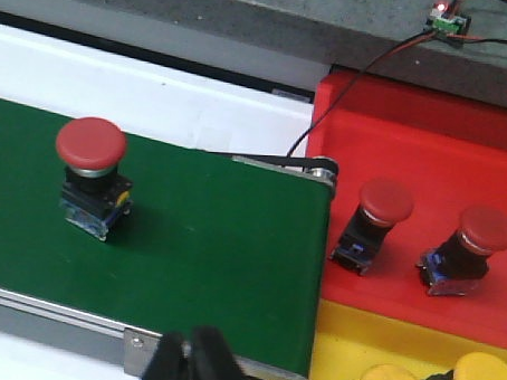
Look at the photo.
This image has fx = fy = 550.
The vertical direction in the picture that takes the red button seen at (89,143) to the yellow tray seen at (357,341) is down.
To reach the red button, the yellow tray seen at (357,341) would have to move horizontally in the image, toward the left.
